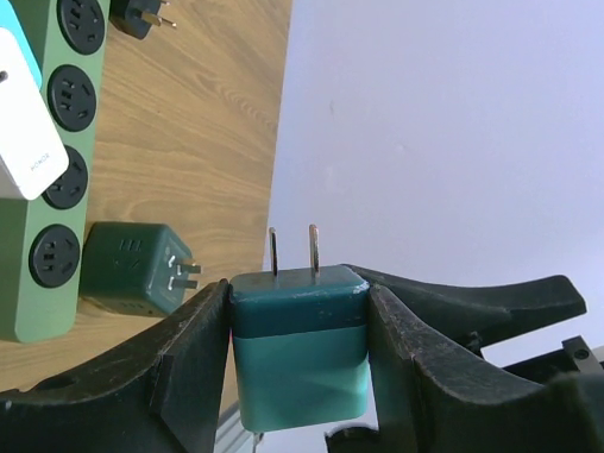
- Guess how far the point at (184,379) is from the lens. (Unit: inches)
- Relative to the camera, the point at (184,379) sits at a depth of 3.9 inches.
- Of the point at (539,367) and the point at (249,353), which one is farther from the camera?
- Between the point at (249,353) and the point at (539,367), the one lying at greater depth is the point at (539,367).
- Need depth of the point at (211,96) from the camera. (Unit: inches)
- The point at (211,96) has a depth from the camera of 19.7 inches.
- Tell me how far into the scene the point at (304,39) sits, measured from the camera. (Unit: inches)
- From the viewpoint of this photo, the point at (304,39) is 30.3 inches away.
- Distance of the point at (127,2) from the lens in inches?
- Along the camera's viewing axis, the point at (127,2) is 11.4 inches out.
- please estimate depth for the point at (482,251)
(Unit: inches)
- From the viewpoint of this photo, the point at (482,251) is 27.4 inches away.
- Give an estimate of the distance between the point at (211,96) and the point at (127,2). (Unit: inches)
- distance from the point at (211,96) to the point at (127,2) is roughly 8.3 inches
